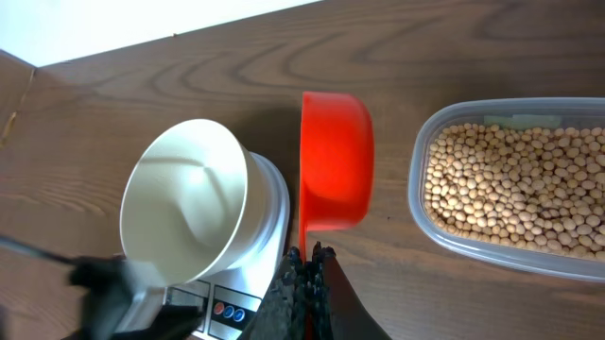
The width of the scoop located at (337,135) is 23 mm.
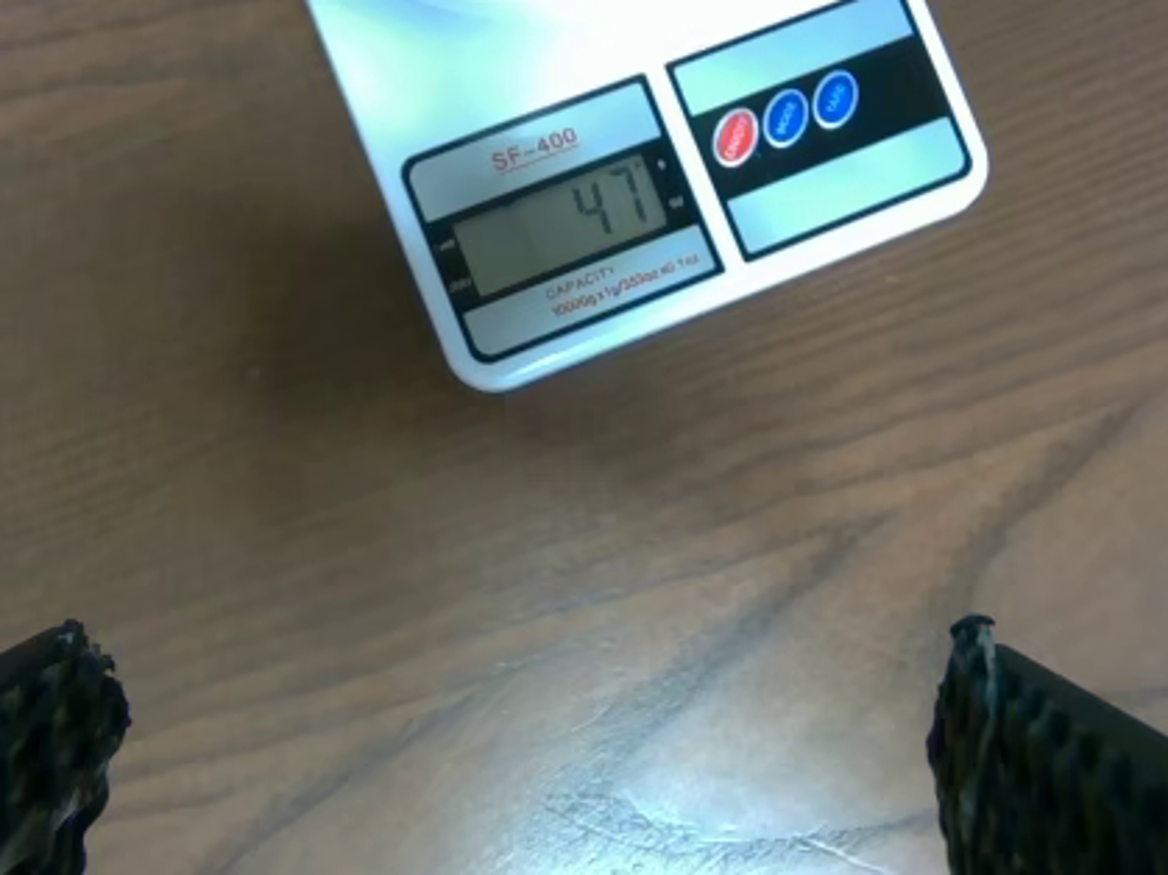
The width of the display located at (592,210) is 20 mm.
